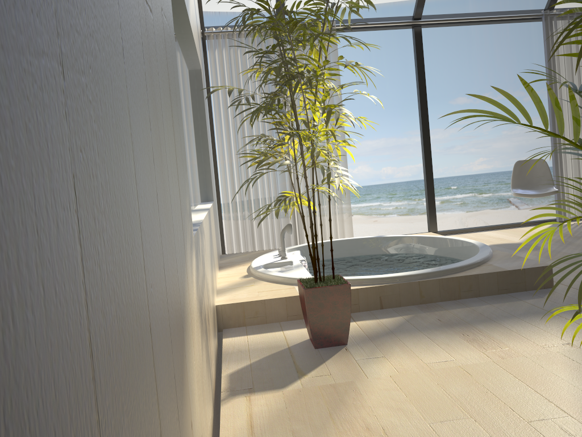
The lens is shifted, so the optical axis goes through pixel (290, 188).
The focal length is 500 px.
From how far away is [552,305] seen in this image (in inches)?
95.7

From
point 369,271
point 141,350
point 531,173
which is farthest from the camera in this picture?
point 531,173

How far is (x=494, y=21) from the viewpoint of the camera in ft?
16.3

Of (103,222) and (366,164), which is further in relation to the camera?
(366,164)

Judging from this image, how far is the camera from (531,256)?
3.59m

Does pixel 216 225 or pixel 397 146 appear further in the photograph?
pixel 397 146

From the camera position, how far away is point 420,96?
489cm

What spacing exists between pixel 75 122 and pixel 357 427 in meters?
1.34

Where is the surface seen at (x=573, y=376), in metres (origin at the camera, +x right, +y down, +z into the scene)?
(0.94, 0.62, 1.66)

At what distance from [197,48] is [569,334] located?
2617 mm

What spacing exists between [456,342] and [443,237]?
184cm

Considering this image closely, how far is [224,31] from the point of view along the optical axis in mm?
4514

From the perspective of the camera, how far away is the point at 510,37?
14.6 meters

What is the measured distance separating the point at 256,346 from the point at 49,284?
201 cm

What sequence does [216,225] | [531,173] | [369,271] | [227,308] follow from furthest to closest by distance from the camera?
[531,173] → [216,225] → [369,271] → [227,308]

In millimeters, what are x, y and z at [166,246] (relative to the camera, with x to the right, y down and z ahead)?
(-219, 101, 883)

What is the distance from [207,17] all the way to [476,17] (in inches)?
432

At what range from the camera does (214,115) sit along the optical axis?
4.56 metres

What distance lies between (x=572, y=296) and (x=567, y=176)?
111 inches

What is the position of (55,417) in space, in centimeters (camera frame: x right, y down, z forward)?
(-14, 14, 31)

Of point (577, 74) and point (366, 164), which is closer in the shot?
point (577, 74)

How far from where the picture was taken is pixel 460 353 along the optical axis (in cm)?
194

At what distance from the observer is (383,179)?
15.3 m
